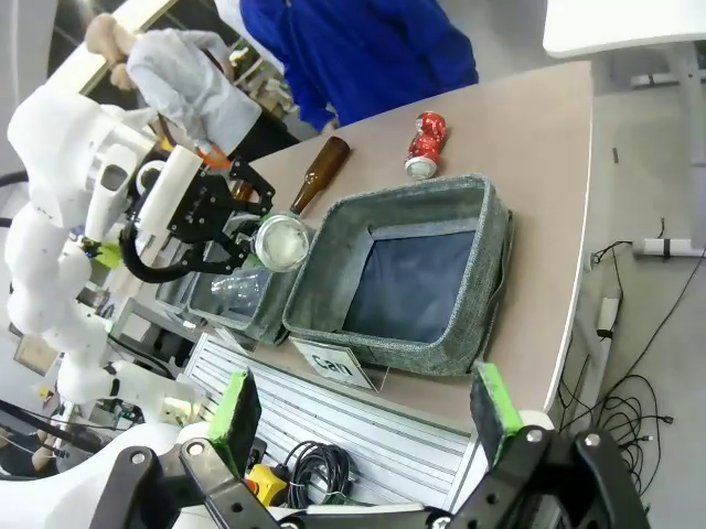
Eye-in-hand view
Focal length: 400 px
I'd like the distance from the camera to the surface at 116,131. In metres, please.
0.334 metres
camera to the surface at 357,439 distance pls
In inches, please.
25.5 inches
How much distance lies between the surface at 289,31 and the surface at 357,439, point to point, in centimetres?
89.3 centimetres
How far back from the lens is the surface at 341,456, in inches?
24.8 inches
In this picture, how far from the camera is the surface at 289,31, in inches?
32.6 inches
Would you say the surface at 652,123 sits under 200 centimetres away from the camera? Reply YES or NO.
YES
